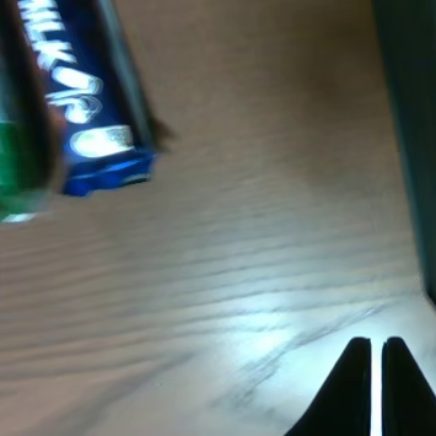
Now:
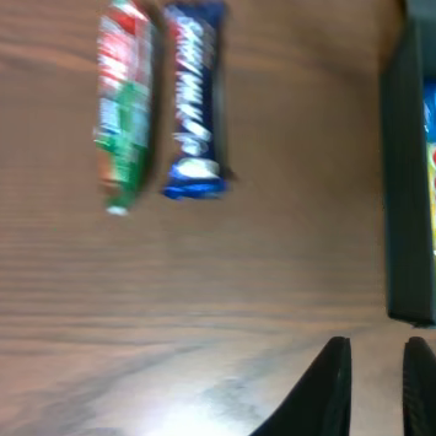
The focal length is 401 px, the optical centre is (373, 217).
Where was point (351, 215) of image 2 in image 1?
[353, 158]
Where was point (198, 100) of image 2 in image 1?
[59, 25]
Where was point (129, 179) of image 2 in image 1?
[3, 180]
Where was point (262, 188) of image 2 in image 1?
[215, 141]
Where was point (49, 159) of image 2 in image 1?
out of view
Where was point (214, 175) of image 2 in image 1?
[128, 146]
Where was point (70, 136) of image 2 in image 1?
out of view
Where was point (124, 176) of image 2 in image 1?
out of view
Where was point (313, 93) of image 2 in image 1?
out of view
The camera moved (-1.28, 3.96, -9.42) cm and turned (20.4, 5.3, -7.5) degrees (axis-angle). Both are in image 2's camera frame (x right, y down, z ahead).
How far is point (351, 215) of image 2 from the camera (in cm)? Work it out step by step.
Match in image 1: (353, 158)
Lens distortion: small
Without the rotation = (353, 158) rotated by (-20.4, -5.3, 7.5) degrees = (313, 298)
Parallax in y = 298 - 215 = 83 px
Pixels from centre = 298 - 217 = 81 px
Depth = (focal length × move down - pixels from centre × move ahead) / parallax = (401 × 3.96 - 81 × (-9.42)) / 83 = (1587.96 - (-763.02)) / 83 = 2350.98 / 83 = 28.3 cm
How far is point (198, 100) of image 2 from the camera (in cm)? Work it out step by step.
Match in image 1: (59, 25)
Lens distortion: too large to triangulate
Estimated depth ≈ 24.8 cm
